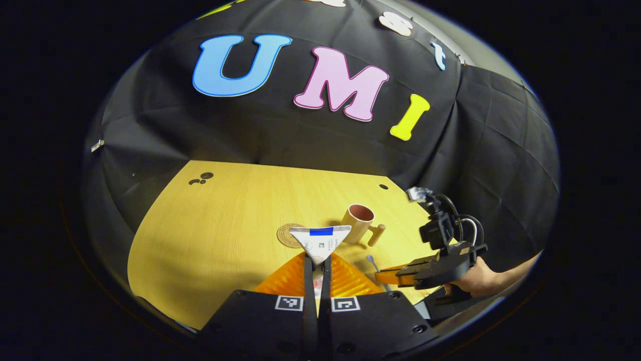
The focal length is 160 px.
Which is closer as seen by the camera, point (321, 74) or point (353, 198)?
point (321, 74)

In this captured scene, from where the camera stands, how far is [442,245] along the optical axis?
0.187 m

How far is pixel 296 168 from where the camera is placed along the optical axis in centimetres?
75.3

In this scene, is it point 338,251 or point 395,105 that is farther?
point 395,105

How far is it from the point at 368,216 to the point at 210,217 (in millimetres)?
434

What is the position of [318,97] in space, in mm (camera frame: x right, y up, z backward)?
(-3, 379, -521)

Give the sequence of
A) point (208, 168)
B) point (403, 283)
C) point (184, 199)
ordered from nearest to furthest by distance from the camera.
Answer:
1. point (403, 283)
2. point (184, 199)
3. point (208, 168)

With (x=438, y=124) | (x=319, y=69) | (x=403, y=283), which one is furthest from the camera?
(x=438, y=124)

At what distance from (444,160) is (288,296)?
1154 mm

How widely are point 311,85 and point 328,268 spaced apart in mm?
613

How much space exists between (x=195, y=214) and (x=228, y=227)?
118mm

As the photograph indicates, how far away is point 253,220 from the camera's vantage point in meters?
0.406

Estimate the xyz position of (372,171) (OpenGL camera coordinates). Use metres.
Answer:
(0.298, 0.094, -0.870)

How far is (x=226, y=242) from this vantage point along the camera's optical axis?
0.313 m

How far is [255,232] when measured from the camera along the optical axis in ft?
1.217

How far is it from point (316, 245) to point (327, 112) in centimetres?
60.1

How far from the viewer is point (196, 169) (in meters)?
0.519

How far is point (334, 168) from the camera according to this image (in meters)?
0.797

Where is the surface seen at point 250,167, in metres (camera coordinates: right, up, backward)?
(-0.301, 0.090, -0.653)

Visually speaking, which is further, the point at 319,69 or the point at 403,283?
the point at 319,69

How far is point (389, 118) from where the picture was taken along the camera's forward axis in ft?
2.171

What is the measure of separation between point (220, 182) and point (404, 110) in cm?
90.0

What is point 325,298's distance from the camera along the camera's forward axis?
70mm
